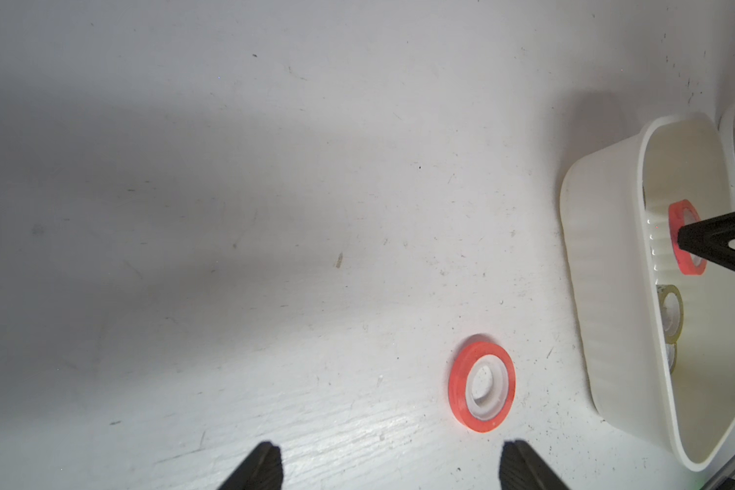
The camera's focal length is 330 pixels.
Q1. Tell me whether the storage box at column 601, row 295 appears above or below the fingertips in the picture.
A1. above

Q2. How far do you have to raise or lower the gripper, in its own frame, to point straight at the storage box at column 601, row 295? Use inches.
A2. down 1.6 inches

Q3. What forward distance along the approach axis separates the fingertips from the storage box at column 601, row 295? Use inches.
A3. 5.9 inches

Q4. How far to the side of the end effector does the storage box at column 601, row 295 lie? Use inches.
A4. right 6.1 inches

